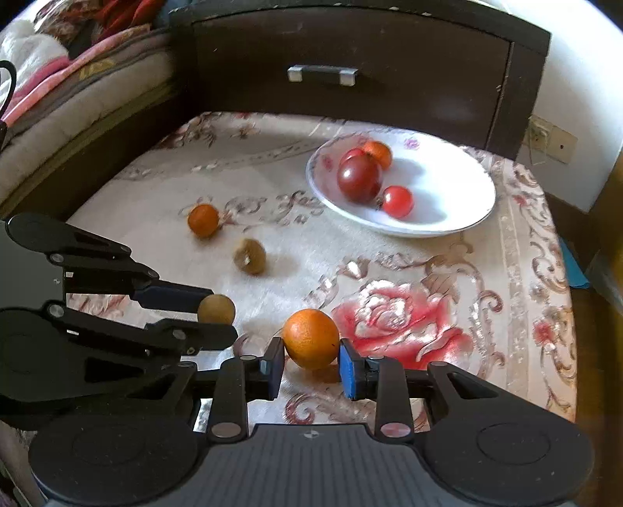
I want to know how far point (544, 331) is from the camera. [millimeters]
about 171 millimeters
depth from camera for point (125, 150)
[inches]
about 14.5 inches
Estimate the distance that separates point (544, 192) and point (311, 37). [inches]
about 29.2 inches
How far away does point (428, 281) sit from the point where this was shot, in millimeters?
about 213 millimeters
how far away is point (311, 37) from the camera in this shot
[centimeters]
about 28.1 centimeters
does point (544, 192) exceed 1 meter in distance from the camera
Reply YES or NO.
NO
